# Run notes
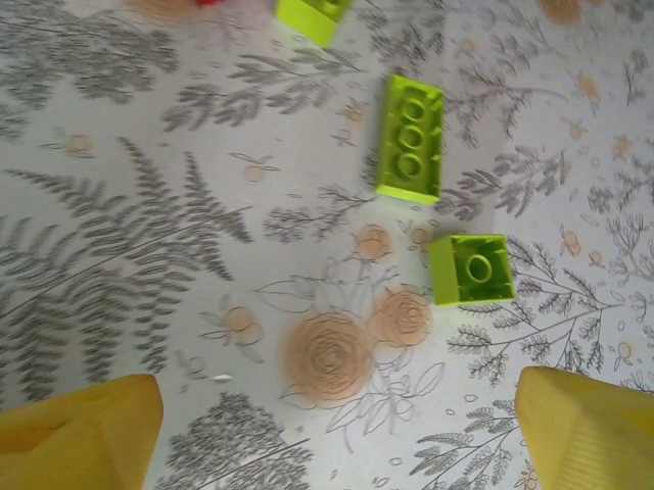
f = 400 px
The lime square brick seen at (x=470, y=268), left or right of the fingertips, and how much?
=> 6.5cm right
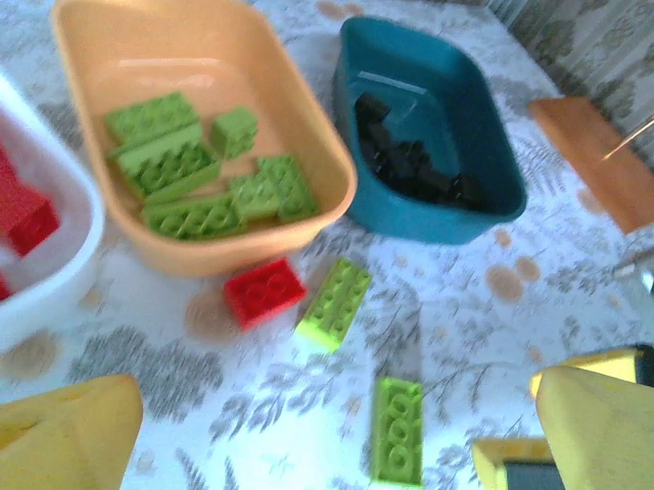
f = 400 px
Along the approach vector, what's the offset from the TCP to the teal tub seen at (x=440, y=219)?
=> 21.9cm
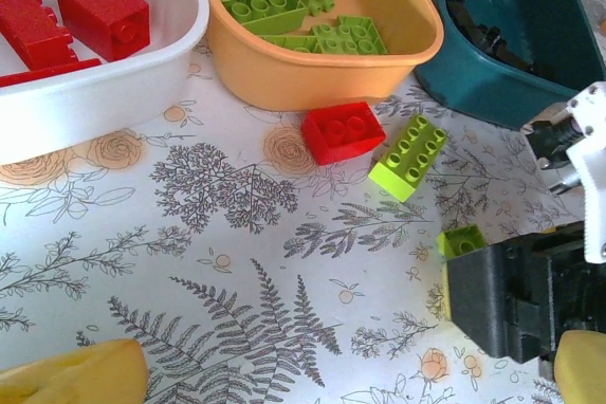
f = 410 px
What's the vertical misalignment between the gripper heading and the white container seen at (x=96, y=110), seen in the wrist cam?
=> 2.6cm up
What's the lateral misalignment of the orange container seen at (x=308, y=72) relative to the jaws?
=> 2.3cm left
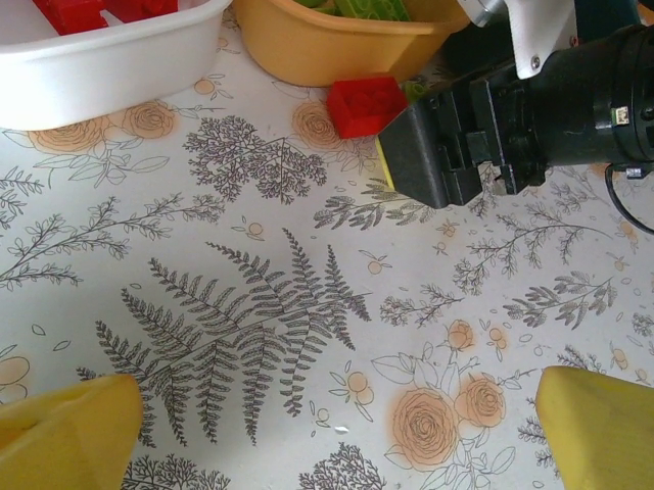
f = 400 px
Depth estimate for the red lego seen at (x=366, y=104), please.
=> 25.8cm
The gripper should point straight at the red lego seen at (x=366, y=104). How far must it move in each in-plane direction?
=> 2.1cm right and 4.2cm up
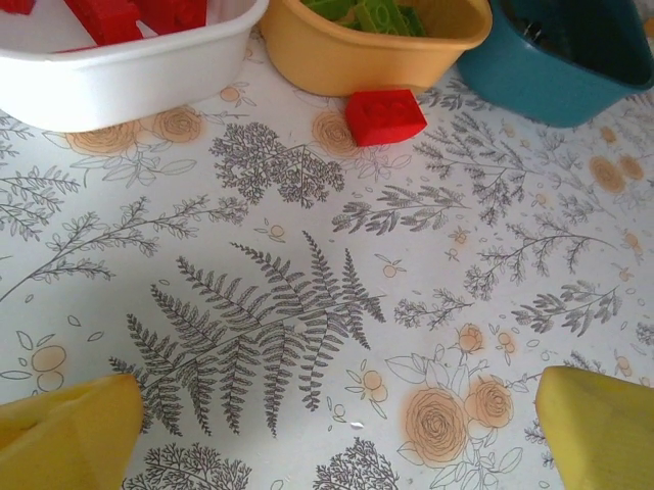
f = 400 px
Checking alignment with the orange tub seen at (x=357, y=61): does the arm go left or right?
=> Right
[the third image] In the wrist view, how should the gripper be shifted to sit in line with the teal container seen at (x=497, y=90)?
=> 11.8cm right and 1.3cm up
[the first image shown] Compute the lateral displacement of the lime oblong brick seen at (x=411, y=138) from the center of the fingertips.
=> 3.9cm right
